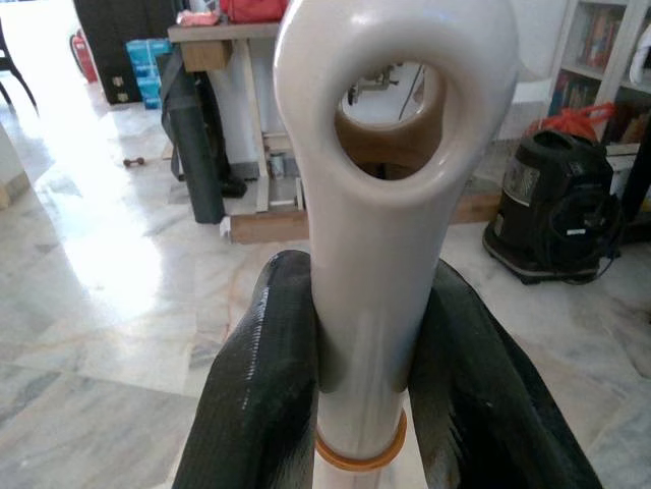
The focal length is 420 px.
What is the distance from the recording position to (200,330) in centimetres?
115.6

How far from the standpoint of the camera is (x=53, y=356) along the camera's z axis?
1.100m

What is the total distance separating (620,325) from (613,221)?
0.281 metres

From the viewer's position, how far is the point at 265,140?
174.6cm

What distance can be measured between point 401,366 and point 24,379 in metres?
1.280

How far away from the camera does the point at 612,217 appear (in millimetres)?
1145

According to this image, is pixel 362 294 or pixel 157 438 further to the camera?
pixel 157 438

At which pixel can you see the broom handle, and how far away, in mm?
(381, 255), 61 mm

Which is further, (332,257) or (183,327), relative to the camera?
(183,327)

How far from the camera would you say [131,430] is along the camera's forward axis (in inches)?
35.98

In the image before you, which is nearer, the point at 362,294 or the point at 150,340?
the point at 362,294

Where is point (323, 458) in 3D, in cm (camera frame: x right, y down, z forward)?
(-0.2, 5.0, 9.5)

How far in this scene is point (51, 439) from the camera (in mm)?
907

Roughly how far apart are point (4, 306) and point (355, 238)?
1.594m

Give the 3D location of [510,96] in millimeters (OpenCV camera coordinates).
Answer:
(30, -24, 69)

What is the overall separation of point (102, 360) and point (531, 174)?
128.5 cm

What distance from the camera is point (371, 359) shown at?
0.075 meters

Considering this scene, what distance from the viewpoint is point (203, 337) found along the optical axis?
1.133 m
